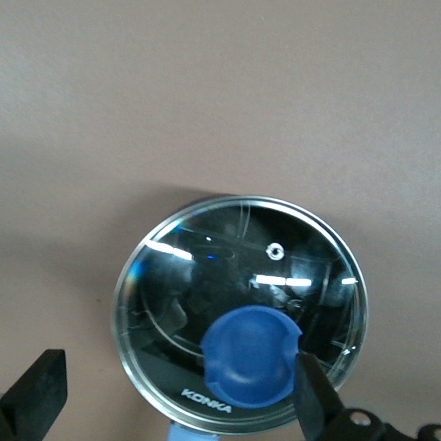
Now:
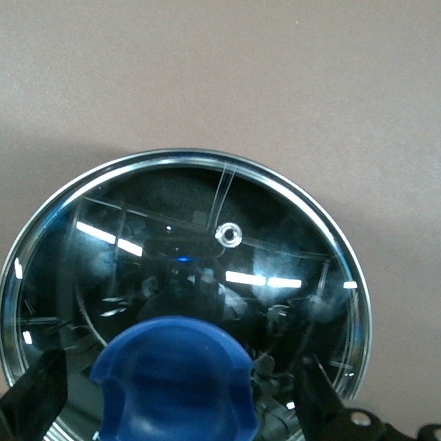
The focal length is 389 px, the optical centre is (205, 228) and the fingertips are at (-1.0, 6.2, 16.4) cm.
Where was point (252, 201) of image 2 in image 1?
[287, 227]
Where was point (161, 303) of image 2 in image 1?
[233, 298]
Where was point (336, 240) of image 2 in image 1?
[342, 252]
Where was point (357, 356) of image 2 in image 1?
[356, 334]
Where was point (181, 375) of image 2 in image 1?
[256, 343]
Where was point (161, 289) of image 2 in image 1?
[231, 289]
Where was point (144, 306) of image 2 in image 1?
[221, 301]
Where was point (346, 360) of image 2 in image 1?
[347, 339]
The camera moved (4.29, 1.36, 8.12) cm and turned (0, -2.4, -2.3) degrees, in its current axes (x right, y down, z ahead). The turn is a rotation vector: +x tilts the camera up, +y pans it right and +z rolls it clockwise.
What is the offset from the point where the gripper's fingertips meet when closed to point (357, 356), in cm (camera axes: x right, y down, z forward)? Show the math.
In image 1: (356, 334)
Lens distortion: small, but the shift is too small to rely on once the turn is undone
Depth by eye ≈ 17.6 cm
Right of the camera ≈ 7.0 cm
Down from the camera ≈ 5.9 cm
Offset = (right, down, depth) - fingertips = (7.0, 5.9, 17.6) - (-1.0, 6.2, 16.4) = (8.0, -0.3, 1.2) cm
Between the fingers? no
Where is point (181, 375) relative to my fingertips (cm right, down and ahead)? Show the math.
In image 1: (256, 343)
Lens distortion: small
With the camera's turn undone = (256, 343) rotated by (0, 2.4, 2.3) degrees = (268, 346)
Shift in x = 268 - 181 = 87 px
Pixels from centre = 268 - 205 = 63 px
Depth = (focal length × move right - pixels from centre × move ahead) / shift = (389 × 4.29 - 63 × 8.12) / 87 = (1668.81 - 511.56) / 87 = 1157.25 / 87 = 13.3 cm
Right of the camera = (x - centre x) × depth / focal length = (181 - 205) × 13.3 / 389 = -0.8 cm
Down from the camera = (y - centre y) × depth / focal length = (375 - 228) × 13.3 / 389 = 5.0 cm
Offset = (right, down, depth) - fingertips = (-0.8, 5.0, 13.3) - (-1.0, 6.2, 16.4) = (0.2, -1.2, -3.1) cm
Between the fingers? maybe
